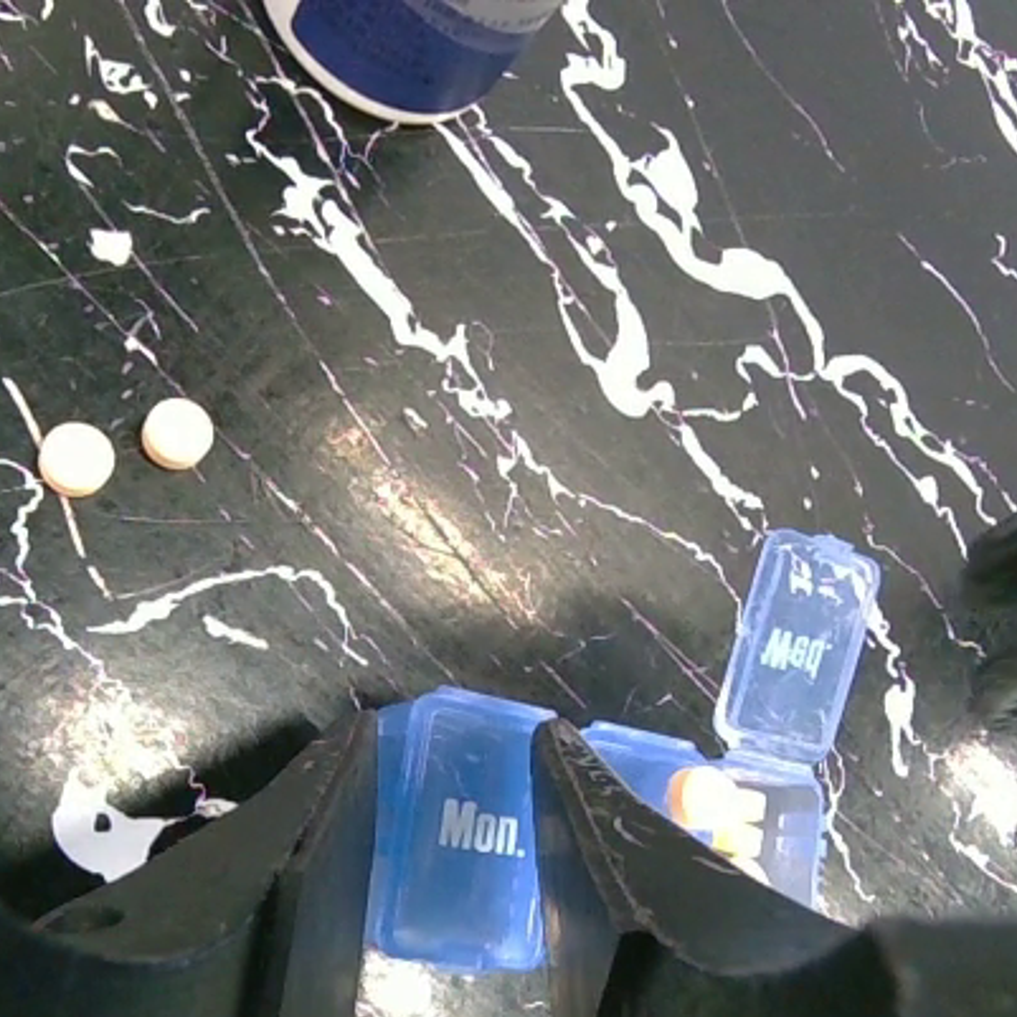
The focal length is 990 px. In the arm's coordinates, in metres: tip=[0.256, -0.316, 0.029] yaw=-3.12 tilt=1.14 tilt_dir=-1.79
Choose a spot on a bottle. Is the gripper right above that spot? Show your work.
Bottle: pixel (412, 62)
Spot straight below the gripper: (450, 746)
Offset right in the picture ≈ -0.011 m
Offset up in the picture ≈ 0.115 m
Picture right, in the arm's axes = (cos(yaw), sin(yaw)) = (cos(-3.12), sin(-3.12)) = (-1.000, -0.022)
Picture up, in the arm's axes = (-sin(yaw), cos(yaw)) = (0.022, -1.000)
Move = offset right × picture right + offset up × picture up = -0.011 × (-1.000, -0.022) + 0.115 × (0.022, -1.000) = (0.014, -0.115) m
Goal = tip + move = (0.256, -0.316) + (0.014, -0.115) = (0.270, -0.431) m
Distance to move = √(0.014² + (-0.115)²) = 0.116 m
Lined up (within 0.02 m)? 0.116 ≥ 0.02, so no
